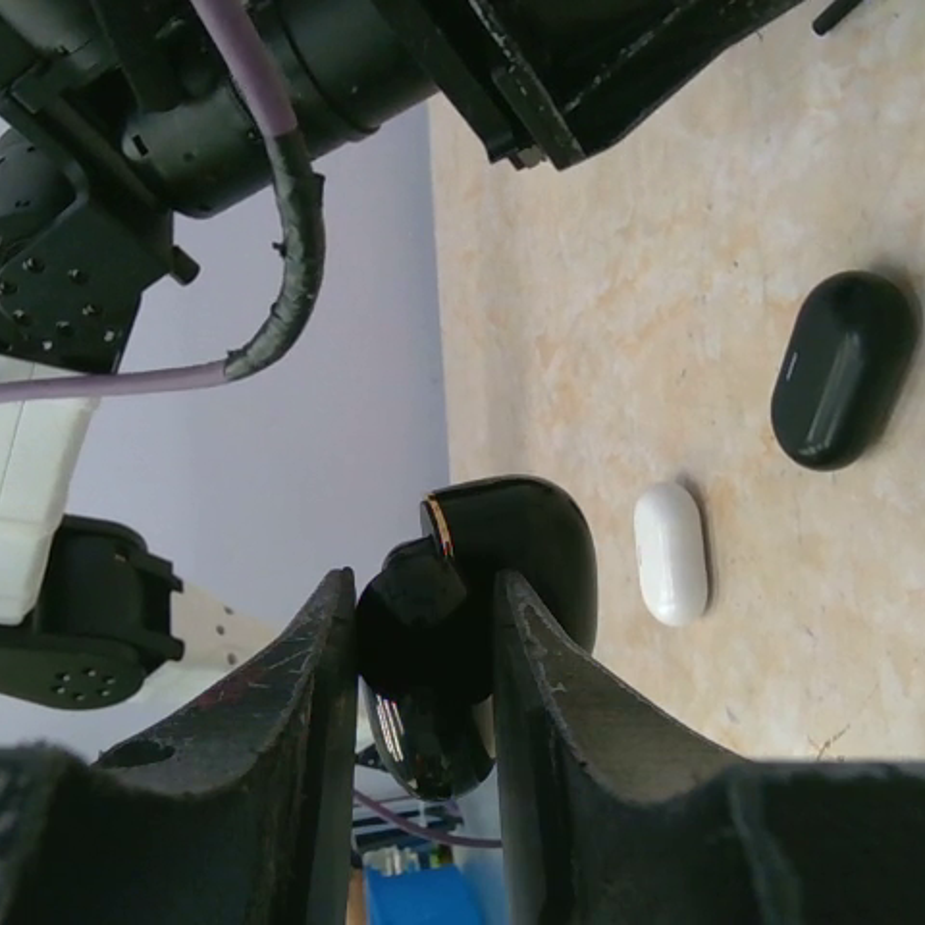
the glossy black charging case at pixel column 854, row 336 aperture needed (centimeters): 3.5
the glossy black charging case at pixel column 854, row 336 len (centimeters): 6.4
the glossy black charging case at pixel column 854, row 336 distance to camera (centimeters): 24.8
